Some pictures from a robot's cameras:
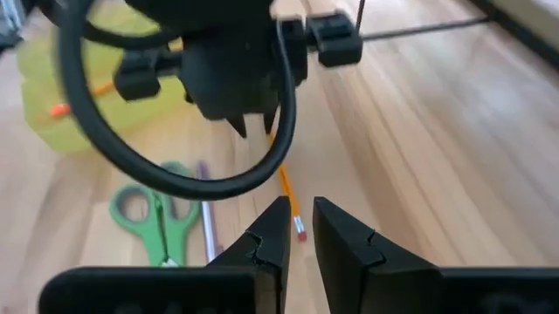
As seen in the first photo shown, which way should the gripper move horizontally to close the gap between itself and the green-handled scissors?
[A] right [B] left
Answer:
B
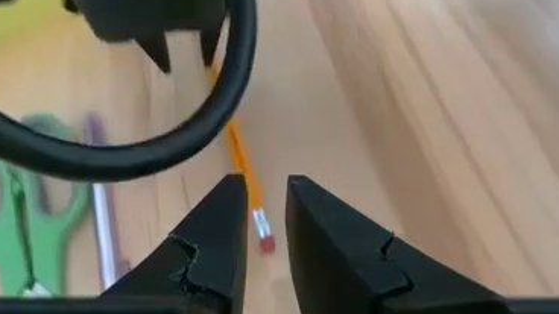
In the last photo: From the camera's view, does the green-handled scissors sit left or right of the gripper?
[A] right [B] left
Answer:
B
